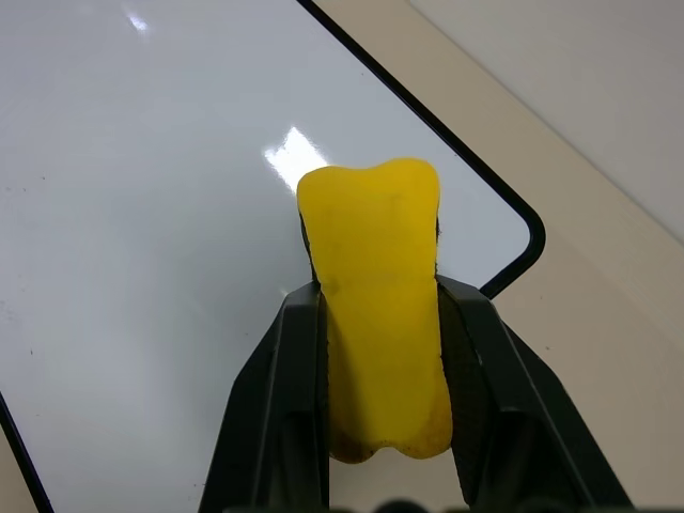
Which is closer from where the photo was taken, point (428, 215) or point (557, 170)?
point (428, 215)

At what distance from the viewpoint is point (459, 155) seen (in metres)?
0.174

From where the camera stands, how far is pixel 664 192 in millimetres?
183

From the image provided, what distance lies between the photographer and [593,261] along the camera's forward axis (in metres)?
0.176

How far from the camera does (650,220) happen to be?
0.182 metres

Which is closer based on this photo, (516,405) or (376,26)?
(516,405)

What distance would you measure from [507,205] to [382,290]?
10.2 centimetres

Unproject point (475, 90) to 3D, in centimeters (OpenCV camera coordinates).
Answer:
(6.2, -7.5, 18.8)

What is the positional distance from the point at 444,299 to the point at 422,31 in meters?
0.157

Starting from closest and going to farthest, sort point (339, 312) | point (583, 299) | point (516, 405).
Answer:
point (516, 405) < point (339, 312) < point (583, 299)

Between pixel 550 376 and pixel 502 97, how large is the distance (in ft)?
0.509

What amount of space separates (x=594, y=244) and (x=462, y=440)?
13.8 cm

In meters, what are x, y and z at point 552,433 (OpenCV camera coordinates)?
(0.032, 0.026, 0.061)

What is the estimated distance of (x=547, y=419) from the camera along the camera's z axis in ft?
0.205

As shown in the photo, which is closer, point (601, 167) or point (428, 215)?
point (428, 215)

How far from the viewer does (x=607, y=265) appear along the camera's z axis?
0.580 ft

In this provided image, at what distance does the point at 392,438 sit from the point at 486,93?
0.532ft

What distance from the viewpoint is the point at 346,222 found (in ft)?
0.320

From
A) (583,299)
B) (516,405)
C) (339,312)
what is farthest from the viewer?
(583,299)

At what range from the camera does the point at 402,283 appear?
0.300ft

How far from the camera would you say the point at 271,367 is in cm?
7.2

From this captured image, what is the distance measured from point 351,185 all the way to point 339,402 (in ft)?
0.161

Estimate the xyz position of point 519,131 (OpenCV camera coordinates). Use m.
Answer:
(0.079, -0.054, 0.181)
